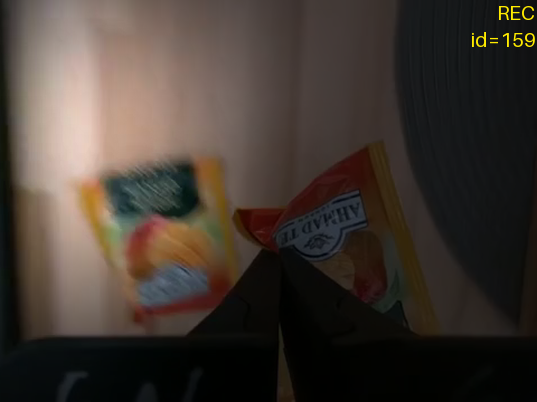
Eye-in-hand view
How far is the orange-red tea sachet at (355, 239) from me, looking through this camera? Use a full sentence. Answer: The range from the camera to the orange-red tea sachet at (355, 239) is 11.2 cm.
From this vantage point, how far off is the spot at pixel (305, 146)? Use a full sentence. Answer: The z-distance from the camera to the spot at pixel (305, 146) is 16.7 cm.
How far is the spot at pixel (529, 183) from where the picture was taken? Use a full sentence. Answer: The picture puts the spot at pixel (529, 183) at a depth of 17.1 cm.
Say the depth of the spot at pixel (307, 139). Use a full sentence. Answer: The distance from the camera to the spot at pixel (307, 139) is 16.7 cm.
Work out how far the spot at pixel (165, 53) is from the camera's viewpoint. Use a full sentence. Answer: In this image, the depth of the spot at pixel (165, 53) is roughly 15.9 cm.
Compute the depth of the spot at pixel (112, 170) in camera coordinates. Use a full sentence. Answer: The distance between the lens and the spot at pixel (112, 170) is 16.6 cm.
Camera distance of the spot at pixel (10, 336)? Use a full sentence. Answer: The range from the camera to the spot at pixel (10, 336) is 17.1 cm.
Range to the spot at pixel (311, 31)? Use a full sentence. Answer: Measured from the camera, the spot at pixel (311, 31) is 16.0 cm away.
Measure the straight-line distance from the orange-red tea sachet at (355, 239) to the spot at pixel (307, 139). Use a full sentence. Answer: Measured point to point, the orange-red tea sachet at (355, 239) and the spot at pixel (307, 139) are 6.8 cm apart.
